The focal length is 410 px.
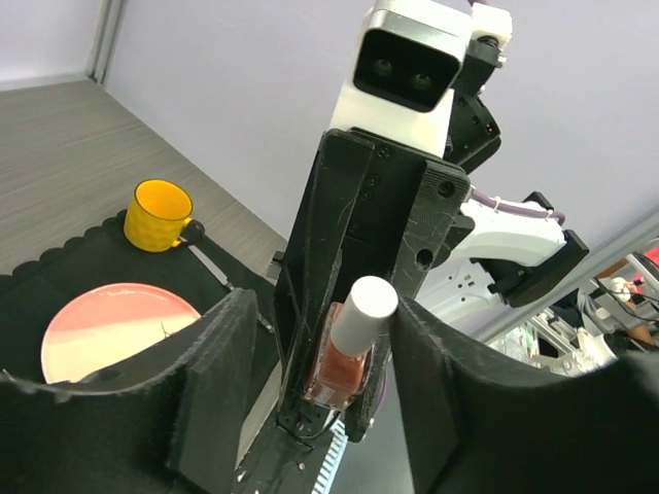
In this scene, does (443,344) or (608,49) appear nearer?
(443,344)

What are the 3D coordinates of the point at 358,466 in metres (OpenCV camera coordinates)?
(0.043, 0.333, 0.615)

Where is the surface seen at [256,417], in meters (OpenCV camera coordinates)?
(-0.105, 0.240, 0.574)

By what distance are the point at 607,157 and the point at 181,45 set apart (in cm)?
79.7

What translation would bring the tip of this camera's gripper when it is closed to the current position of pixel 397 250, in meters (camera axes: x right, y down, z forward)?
(0.034, -0.018, 0.032)

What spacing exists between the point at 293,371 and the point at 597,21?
67.7 centimetres

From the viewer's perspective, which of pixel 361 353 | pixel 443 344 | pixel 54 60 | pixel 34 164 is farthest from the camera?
pixel 54 60

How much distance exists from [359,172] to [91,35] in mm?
916

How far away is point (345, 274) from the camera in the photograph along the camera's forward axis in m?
0.213

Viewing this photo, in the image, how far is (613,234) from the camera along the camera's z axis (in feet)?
2.230

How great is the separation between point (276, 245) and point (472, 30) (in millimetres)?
705

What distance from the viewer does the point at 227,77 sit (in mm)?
795

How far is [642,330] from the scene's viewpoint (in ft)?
3.882

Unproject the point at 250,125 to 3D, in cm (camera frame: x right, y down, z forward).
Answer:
(-16.2, -25.3, 82.1)

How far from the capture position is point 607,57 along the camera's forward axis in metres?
0.579

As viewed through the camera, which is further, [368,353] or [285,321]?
[285,321]

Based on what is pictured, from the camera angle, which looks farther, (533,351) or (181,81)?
(533,351)

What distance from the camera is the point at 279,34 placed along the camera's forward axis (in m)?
0.724

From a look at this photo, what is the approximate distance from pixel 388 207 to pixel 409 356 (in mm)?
100

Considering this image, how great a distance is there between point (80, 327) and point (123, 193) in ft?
0.922

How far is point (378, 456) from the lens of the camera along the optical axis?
0.647 metres

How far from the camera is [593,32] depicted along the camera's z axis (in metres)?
0.573

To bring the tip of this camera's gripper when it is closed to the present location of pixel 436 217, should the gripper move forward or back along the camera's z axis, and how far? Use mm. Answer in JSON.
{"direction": "forward", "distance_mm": 32}

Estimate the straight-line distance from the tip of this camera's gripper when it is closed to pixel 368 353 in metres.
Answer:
0.028

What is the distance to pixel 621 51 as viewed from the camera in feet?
1.876

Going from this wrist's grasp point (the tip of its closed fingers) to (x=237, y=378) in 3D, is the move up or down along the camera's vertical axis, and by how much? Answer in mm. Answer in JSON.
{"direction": "down", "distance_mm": 20}

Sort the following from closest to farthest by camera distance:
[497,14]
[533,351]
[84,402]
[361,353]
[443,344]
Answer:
[84,402] → [443,344] → [361,353] → [497,14] → [533,351]
